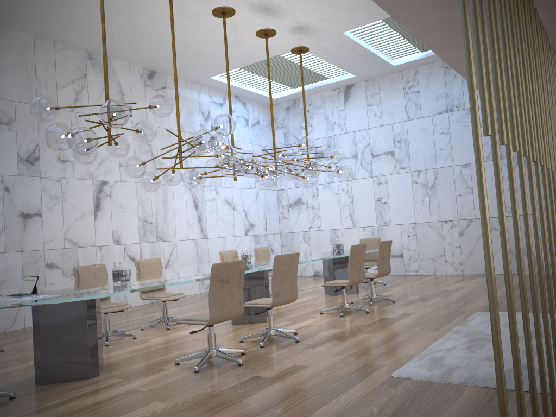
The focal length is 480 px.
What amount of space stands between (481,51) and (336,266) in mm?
7781

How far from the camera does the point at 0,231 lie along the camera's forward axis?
7647 millimetres

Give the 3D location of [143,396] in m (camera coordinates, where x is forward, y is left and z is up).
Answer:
(3.87, 1.08, -1.51)

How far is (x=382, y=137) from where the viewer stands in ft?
39.7

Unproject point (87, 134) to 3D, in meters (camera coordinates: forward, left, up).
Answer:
(4.62, 1.83, 0.71)

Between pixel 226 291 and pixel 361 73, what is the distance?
859cm

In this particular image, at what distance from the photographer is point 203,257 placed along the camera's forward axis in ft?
37.0

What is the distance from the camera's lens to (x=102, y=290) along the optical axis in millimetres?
4271

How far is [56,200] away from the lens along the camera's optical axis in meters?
8.46

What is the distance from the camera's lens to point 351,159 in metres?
12.6

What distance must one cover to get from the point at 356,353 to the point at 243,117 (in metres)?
9.32

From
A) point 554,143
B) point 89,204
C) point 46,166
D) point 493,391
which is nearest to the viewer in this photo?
point 554,143

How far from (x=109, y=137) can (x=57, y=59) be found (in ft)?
14.6

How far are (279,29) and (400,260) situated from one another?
20.3 ft

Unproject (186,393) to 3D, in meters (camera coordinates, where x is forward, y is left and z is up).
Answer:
(3.85, 0.73, -1.48)

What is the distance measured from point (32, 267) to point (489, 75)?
8.16 meters

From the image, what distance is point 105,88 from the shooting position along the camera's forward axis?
5354mm

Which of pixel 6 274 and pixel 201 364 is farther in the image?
pixel 6 274

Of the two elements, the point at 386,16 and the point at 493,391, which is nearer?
the point at 493,391

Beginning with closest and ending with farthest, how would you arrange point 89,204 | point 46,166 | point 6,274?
point 6,274
point 46,166
point 89,204

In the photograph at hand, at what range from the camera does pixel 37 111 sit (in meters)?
5.00

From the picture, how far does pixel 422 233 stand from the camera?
37.7 ft

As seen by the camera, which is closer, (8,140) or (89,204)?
(8,140)
